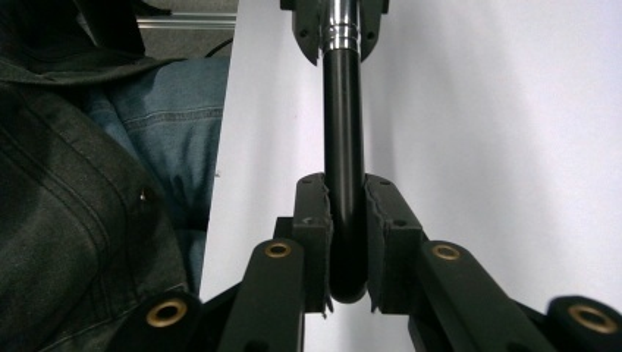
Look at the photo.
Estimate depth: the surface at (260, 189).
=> Approx. 175 mm
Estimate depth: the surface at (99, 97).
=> Approx. 284 mm
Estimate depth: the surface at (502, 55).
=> Approx. 220 mm
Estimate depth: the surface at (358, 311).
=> Approx. 148 mm
